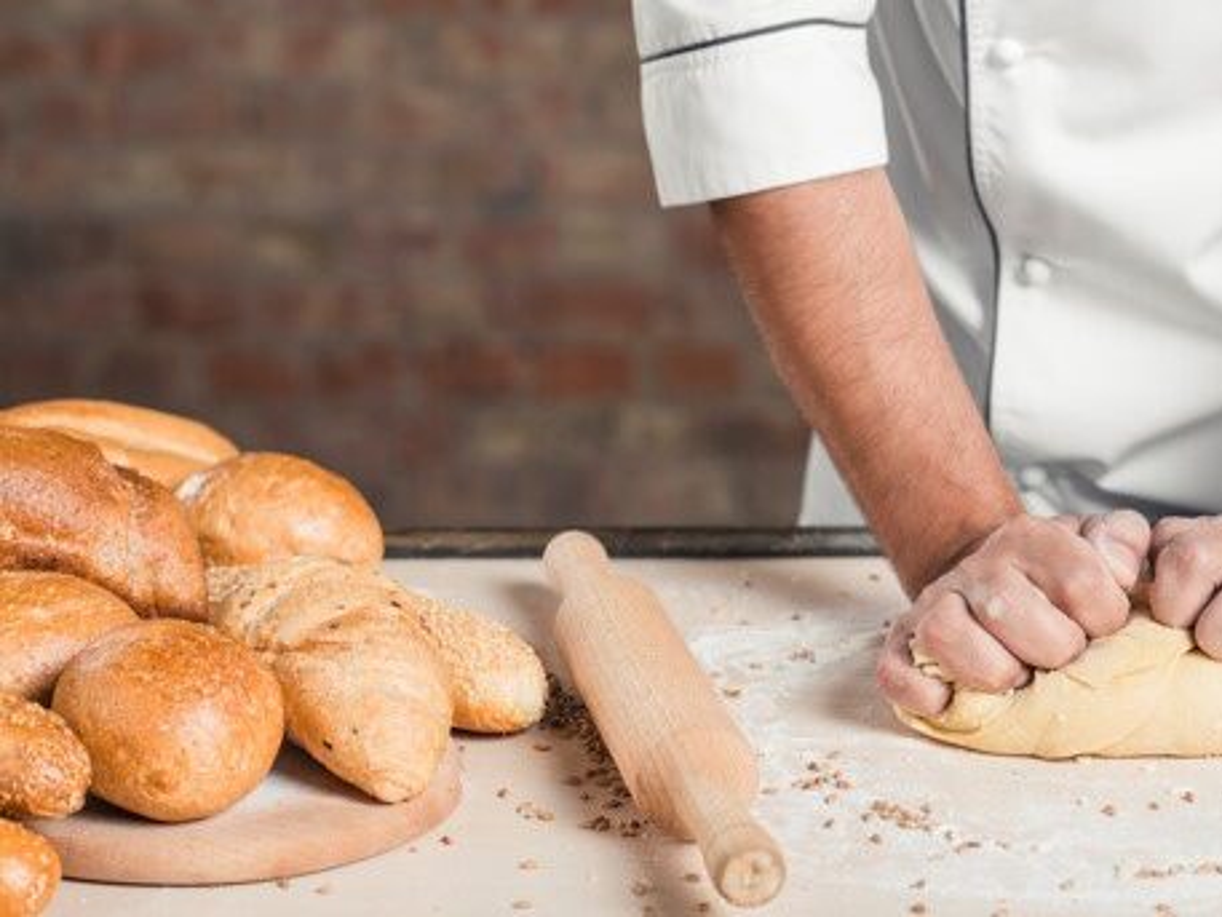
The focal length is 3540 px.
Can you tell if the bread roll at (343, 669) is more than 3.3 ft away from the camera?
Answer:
yep
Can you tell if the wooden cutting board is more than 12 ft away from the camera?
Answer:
nope
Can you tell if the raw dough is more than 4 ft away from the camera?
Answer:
yep
